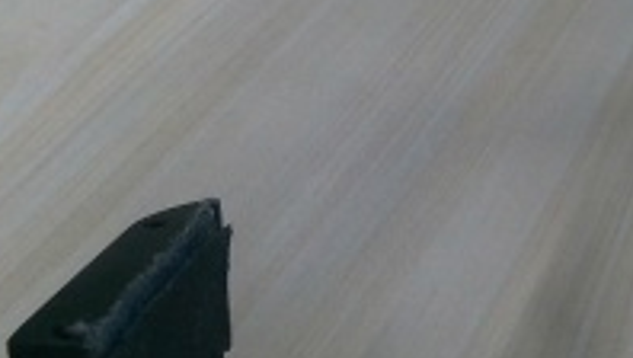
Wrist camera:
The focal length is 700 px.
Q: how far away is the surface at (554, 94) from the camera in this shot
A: 17.7 cm
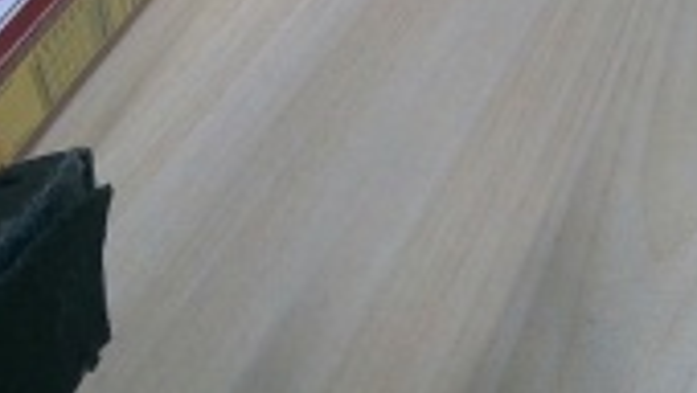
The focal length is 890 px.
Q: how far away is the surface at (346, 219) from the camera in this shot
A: 14.9 cm
